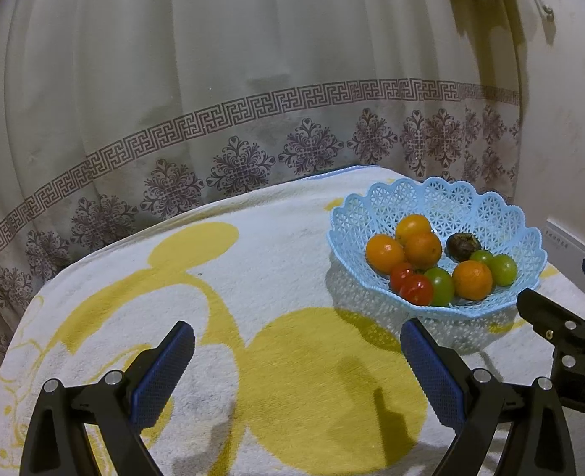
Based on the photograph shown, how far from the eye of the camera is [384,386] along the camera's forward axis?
0.154 meters

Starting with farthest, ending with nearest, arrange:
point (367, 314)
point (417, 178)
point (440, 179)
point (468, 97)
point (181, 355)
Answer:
1. point (468, 97)
2. point (417, 178)
3. point (440, 179)
4. point (367, 314)
5. point (181, 355)

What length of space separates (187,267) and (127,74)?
0.381 m

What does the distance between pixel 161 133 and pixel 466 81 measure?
847mm

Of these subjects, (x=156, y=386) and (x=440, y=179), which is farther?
(x=440, y=179)

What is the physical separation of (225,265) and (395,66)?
518 millimetres

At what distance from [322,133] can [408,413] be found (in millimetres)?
522

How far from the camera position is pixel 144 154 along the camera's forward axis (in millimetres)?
426

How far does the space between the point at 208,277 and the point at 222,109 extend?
32.2cm

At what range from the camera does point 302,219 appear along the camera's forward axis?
14.28 inches

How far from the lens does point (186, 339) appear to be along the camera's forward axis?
0.331 ft

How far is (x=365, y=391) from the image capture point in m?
0.155

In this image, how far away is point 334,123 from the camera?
0.518 meters

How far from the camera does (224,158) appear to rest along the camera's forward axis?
18.96 inches

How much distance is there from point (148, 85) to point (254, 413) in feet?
1.708

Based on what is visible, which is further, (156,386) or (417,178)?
(417,178)

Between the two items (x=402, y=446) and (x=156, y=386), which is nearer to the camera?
(x=156, y=386)

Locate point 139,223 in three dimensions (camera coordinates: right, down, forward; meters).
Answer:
(-0.320, -0.034, 0.473)

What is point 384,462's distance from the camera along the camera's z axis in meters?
0.107

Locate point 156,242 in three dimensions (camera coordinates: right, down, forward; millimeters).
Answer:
(-236, 7, 404)

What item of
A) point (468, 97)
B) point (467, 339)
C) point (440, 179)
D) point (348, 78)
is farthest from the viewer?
point (468, 97)

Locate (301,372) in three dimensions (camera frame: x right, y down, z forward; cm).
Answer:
(0.7, 10.3, 18.0)

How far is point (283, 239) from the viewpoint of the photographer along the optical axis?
1.095 feet
